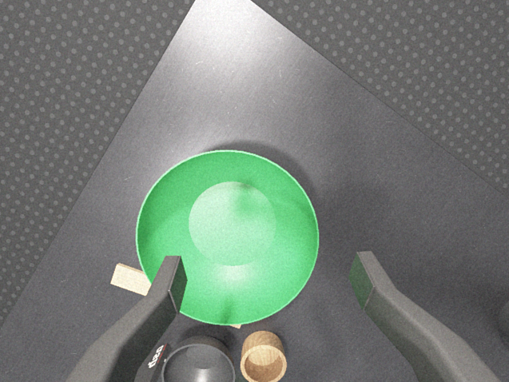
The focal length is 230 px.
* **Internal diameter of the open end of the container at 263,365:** 5.2 centimetres
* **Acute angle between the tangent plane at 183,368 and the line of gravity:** 48°
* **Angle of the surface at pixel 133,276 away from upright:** 89°
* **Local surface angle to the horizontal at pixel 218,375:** 44°
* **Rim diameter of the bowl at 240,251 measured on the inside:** 18.7 centimetres
